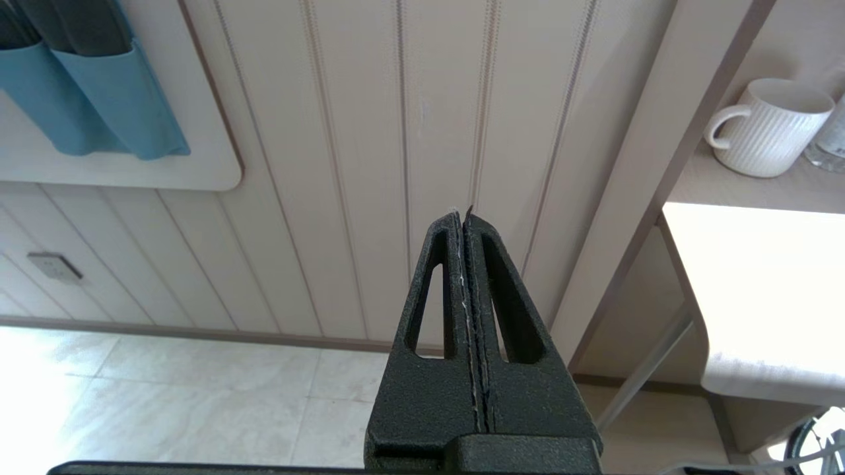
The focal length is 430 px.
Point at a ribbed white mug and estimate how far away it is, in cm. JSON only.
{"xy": [781, 109], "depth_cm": 46.2}
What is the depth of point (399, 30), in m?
0.539
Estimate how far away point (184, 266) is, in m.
0.905
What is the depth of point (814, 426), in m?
0.819
